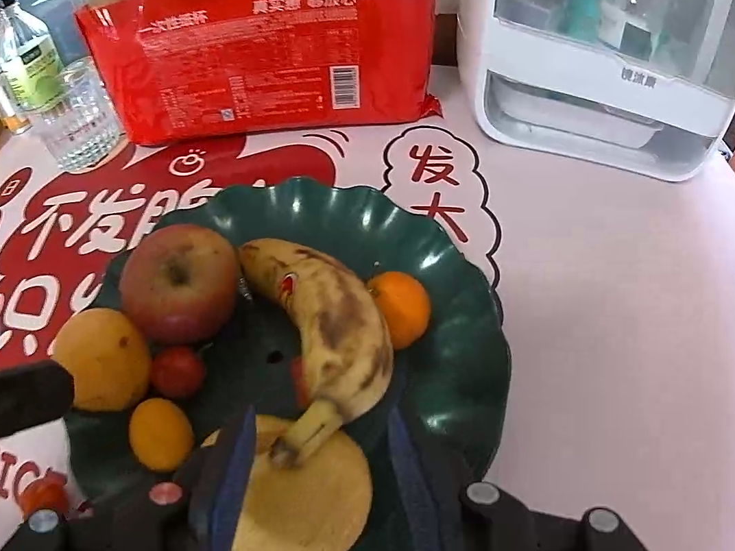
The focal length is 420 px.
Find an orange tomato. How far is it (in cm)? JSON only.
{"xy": [402, 298], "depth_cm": 19.9}
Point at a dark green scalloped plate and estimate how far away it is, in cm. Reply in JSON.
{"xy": [455, 372], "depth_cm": 19.5}
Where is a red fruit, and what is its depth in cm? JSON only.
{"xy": [177, 375], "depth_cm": 19.8}
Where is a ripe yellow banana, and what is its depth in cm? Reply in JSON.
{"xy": [329, 304], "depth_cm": 16.3}
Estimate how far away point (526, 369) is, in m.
0.212
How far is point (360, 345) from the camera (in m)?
0.148
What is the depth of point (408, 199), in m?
0.287
